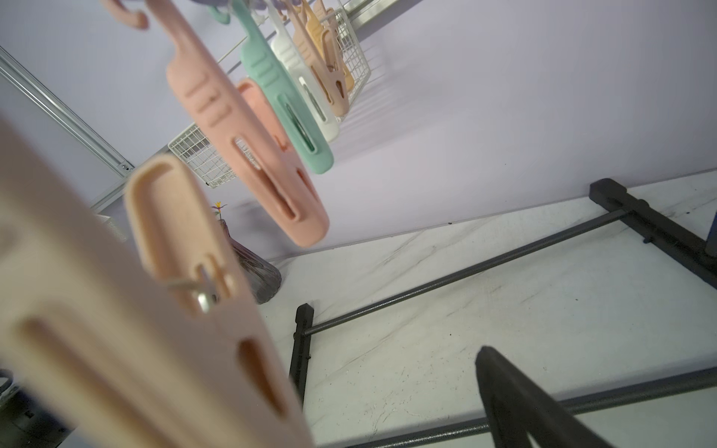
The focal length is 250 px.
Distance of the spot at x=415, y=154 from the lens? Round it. 47 cm
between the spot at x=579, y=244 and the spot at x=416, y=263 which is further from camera the spot at x=416, y=263
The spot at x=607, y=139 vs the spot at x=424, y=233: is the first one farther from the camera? no
